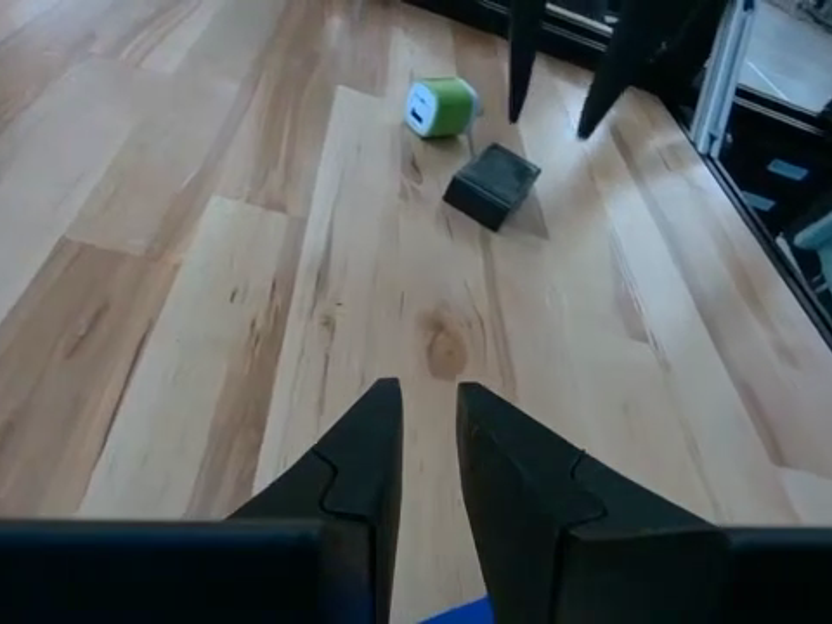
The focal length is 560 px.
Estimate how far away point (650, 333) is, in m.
0.285
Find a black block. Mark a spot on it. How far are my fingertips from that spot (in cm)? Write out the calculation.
Where the fingertips would meet: pixel (428, 414), depth ≈ 11.0 cm
Black block: pixel (491, 184), depth ≈ 30.3 cm
Forward = object depth - fingertip depth = 30.3 - 11.0 = 19.3 cm
Right of the fingertips ≈ 5.2 cm
Down from the fingertips ≈ -9.0 cm
Straight-line distance = sqrt(forward^2 + right^2 + down^2) = sqrt(19.3^2 + 5.2^2 + (-9.0)^2) = 21.9 cm
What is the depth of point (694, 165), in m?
0.462
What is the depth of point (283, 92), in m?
0.331
